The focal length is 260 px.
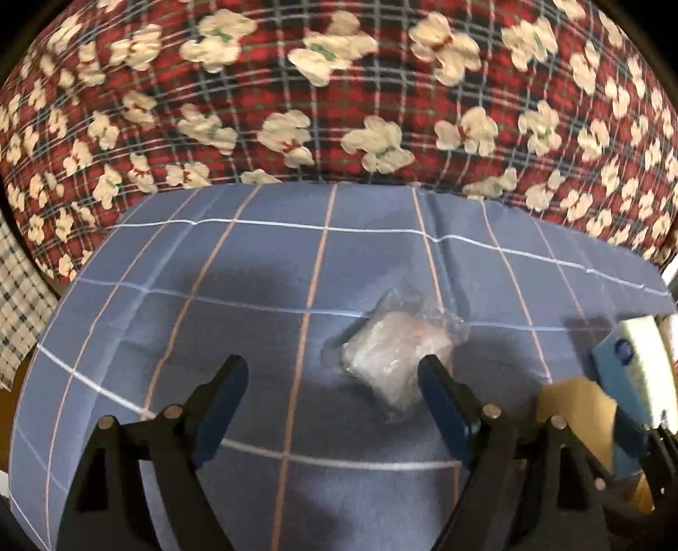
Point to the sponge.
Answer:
(572,403)

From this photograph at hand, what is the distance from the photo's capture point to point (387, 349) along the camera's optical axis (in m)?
0.134

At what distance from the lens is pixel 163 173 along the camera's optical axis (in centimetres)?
27.8

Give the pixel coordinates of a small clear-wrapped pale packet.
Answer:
[394, 360]

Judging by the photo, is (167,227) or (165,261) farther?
(167,227)

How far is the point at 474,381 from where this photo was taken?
5.17 inches

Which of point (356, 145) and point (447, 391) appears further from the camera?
point (356, 145)

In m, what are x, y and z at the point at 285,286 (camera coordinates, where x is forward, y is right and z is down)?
(0.179, -0.032, -0.003)

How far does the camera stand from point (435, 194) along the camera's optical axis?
0.268 meters

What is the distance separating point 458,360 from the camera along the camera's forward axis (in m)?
0.141

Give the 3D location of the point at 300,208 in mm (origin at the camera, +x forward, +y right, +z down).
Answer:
(243, -31, -79)

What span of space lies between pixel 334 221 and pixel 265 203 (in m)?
0.078

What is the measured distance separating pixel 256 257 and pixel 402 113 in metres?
0.191

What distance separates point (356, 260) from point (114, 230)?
0.302m

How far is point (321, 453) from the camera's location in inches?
4.26

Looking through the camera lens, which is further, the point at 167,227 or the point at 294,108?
the point at 167,227

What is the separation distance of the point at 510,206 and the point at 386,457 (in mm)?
330

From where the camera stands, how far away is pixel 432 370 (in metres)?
0.096

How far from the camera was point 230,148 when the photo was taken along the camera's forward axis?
0.813 ft
